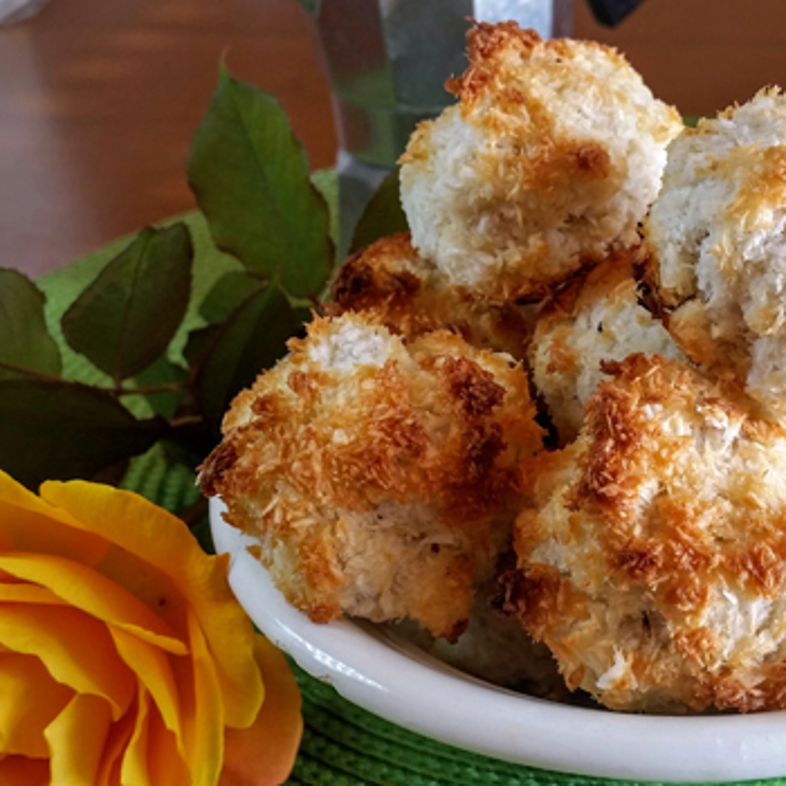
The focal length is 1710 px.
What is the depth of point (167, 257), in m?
0.298
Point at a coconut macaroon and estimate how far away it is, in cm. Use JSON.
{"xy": [701, 553], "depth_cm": 21.8}
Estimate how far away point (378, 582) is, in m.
0.232
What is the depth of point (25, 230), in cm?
45.9
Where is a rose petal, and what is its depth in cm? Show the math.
Location: (183, 573)
Endpoints: (79, 481), (261, 701)
Size in pixels = √((261 - 79)² + (701 - 481)²) = 286 px
Real size ≈ 4.0 cm
Depth = focal length × real size / size in pixels = 1710 × 4.0 / 286 = 23.9 cm
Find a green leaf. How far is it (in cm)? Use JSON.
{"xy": [37, 427], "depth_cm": 28.4}
